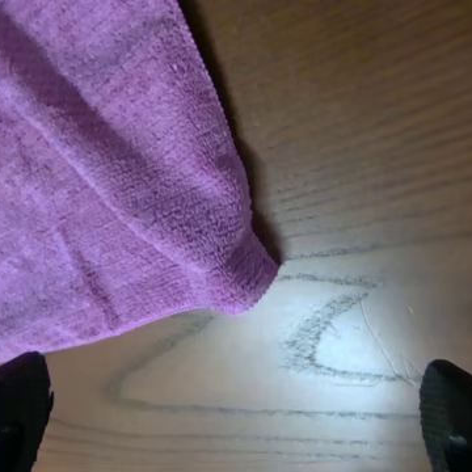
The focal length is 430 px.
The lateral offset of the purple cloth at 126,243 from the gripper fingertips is 0.059 metres to the left.
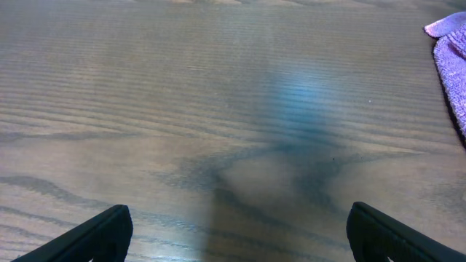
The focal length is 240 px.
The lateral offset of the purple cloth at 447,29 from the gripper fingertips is 0.229 metres to the right.
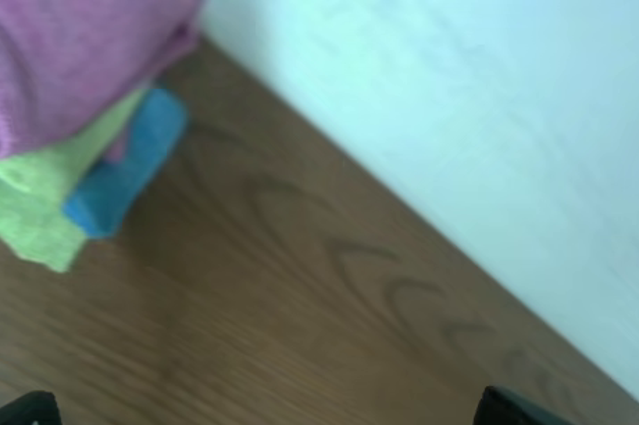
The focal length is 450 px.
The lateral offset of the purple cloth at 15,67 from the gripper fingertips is 0.118 metres to the left.
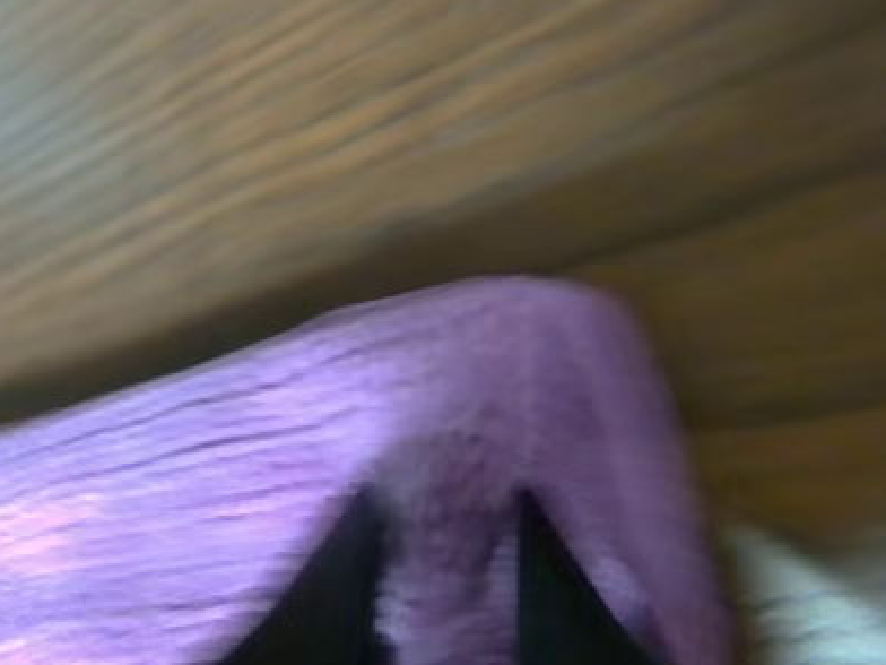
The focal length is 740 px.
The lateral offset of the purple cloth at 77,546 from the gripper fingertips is 0.082 metres to the left.
